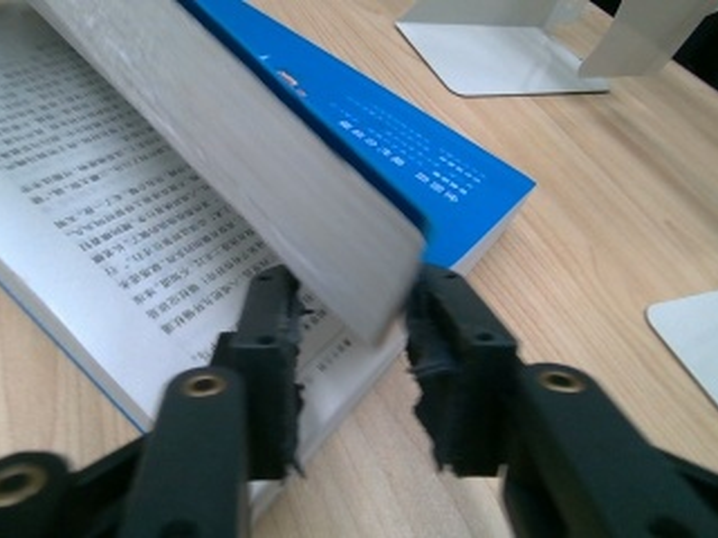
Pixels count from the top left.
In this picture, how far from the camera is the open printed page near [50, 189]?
16.0 centimeters
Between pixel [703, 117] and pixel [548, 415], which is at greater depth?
pixel [703, 117]
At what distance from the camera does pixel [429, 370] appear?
8.3 centimeters
